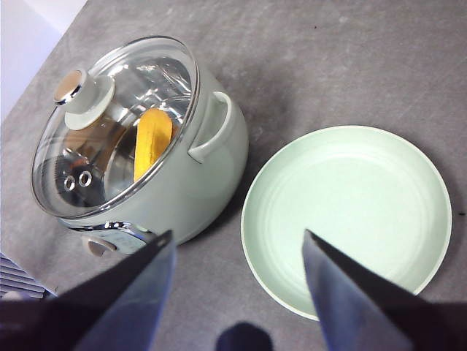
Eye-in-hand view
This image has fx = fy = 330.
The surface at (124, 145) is fifty-seven millimetres above the table.
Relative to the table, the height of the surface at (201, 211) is fifty-six millimetres.
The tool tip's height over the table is two hundred twenty-two millimetres.
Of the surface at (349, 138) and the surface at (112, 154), the surface at (112, 154) is higher.
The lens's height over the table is three hundred thirty-seven millimetres.
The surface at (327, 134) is twenty-five millimetres above the table.
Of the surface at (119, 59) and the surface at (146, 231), the surface at (146, 231) is lower.
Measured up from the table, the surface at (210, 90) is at one hundred twenty-five millimetres.
